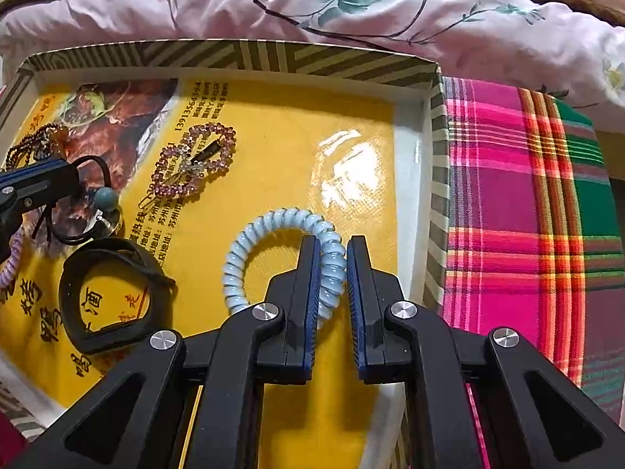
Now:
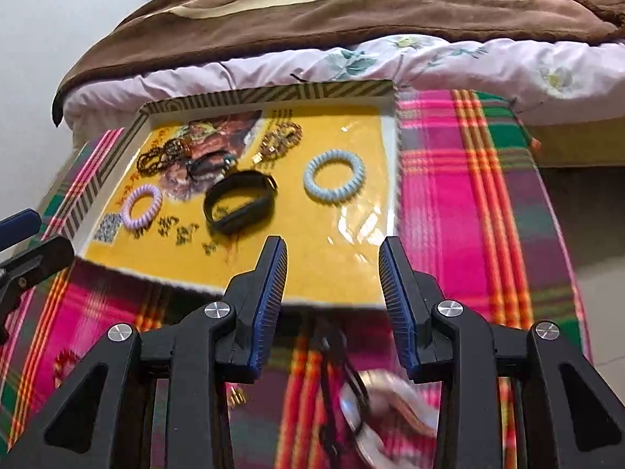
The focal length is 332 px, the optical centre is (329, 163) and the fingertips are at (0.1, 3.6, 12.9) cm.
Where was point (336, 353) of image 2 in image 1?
out of view
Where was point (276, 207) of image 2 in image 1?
[174, 318]
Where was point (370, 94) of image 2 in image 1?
[379, 80]
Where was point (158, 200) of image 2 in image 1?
[20, 243]
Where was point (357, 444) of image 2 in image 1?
out of view
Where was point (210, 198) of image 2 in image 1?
[72, 273]
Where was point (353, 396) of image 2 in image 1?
out of view
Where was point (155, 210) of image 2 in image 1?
[16, 260]
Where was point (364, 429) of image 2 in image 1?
out of view
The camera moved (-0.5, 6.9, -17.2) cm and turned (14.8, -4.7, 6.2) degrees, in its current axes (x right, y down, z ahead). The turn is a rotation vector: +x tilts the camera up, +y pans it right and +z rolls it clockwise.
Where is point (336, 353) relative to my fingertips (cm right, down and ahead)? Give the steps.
Match in image 1: out of view, so can't triangulate
Estimated depth ≈ 18.2 cm
Right of the camera ≈ 0.4 cm
Down from the camera ≈ 11.8 cm
From the fingertips = (right, down, depth) - fingertips = (0.4, 11.8, 18.2) - (0.1, 3.6, 12.9) = (0.3, 8.2, 5.3) cm
Between the fingers? no
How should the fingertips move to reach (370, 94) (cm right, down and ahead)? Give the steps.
Match in image 1: (379, 80)
Lens distortion: small
Corrected for the turn = (379, 80) rotated by (-14.8, 4.7, -6.2) degrees = (401, 161)
Disparity in y = 161 - 94 = 67 px
Pixels from centre = 161 - 163 = -2 px
Depth = (focal length × move down - pixels from centre × move ahead) / disparity = (332 × 6.9 - (-2) × (-17.2)) / 67 = (2290.8 - 34.4) / 67 = 2256.4 / 67 = 33.7 cm
Right of the camera = (x - centre x) × depth / focal length = (370 - 329) × 33.7 / 332 = 4.2 cm
Down from the camera = (y - centre y) × depth / focal length = (94 - 163) × 33.7 / 332 = -7.0 cm
From the fingertips = (right, down, depth) - fingertips = (4.2, -7.0, 33.7) - (0.1, 3.6, 12.9) = (4.1, -10.6, 20.8) cm
Between the fingers? no
